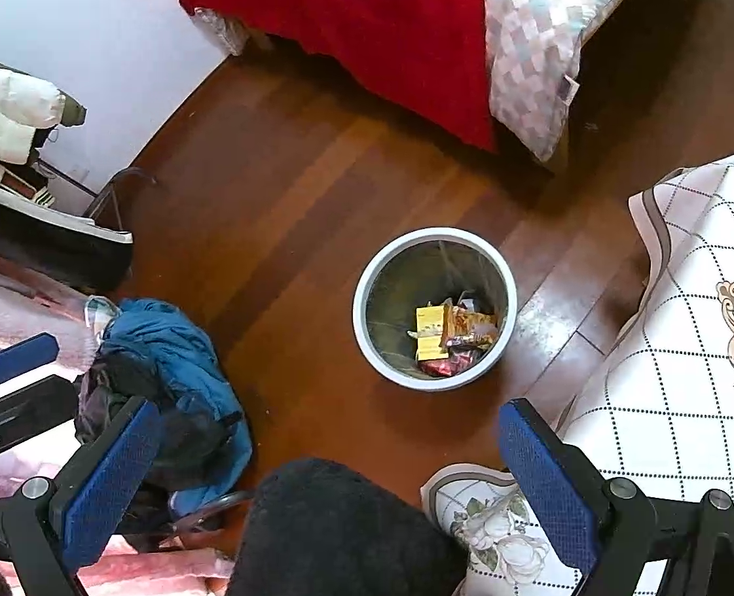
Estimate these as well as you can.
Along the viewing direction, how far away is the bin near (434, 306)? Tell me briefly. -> Depth: 77.5 cm.
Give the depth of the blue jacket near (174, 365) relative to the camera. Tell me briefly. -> 83.4 cm, roughly.
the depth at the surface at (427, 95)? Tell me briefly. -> That's 80.9 cm.
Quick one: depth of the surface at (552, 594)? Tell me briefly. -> The camera is 25.8 cm from the surface at (552, 594).
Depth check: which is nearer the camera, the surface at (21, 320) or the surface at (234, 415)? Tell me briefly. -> Pretty sure it's the surface at (21, 320).
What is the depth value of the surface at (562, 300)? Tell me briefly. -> Approximately 74.7 cm.
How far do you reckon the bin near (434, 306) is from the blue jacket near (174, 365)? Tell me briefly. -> About 58.0 cm.
